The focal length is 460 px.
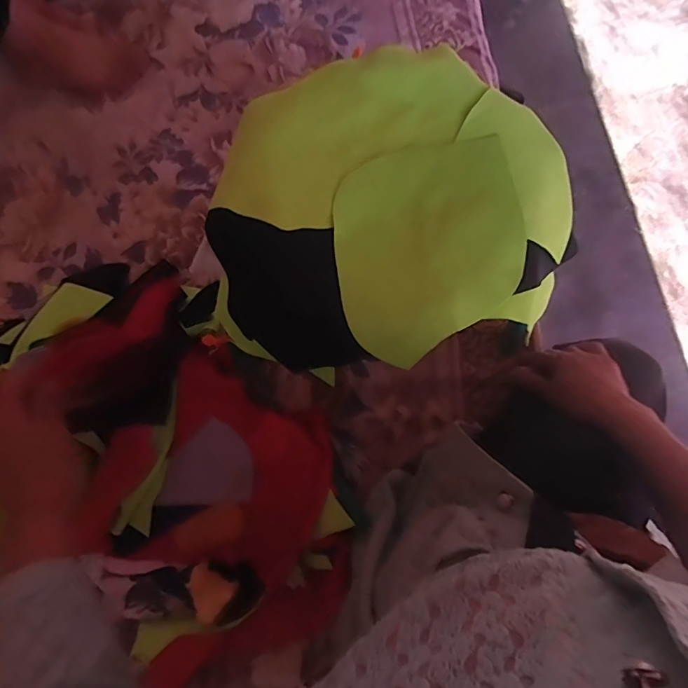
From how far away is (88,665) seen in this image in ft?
0.991

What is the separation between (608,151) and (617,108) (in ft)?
0.534

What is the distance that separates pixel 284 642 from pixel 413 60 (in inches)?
23.90

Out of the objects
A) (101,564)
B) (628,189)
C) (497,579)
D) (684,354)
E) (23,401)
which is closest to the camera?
(497,579)

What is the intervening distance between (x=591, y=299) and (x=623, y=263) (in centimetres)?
13.0

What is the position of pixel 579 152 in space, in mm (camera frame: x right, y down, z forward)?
(691, -562, 1354)

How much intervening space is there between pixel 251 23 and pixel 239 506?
2.607 ft

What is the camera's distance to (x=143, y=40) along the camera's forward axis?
80.5cm

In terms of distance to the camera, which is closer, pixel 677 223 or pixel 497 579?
pixel 497 579

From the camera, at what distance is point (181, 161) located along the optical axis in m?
0.721

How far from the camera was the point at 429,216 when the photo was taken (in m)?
0.363

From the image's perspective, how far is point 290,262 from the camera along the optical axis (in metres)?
0.358

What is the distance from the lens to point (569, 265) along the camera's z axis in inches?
48.43

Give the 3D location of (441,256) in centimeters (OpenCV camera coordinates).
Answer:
(7.4, -6.7, 35.3)

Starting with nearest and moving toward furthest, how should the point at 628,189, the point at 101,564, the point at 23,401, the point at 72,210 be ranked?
the point at 23,401 < the point at 101,564 < the point at 72,210 < the point at 628,189

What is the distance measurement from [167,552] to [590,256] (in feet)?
3.961

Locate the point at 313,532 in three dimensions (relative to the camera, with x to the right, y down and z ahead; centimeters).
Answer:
(-3.3, 20.3, 49.6)

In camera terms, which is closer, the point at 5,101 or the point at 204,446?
the point at 204,446

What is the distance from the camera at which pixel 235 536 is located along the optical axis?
51.6cm

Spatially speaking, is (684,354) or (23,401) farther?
(684,354)

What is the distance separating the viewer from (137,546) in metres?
0.501

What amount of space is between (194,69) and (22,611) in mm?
810

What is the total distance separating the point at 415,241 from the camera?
36.0 cm
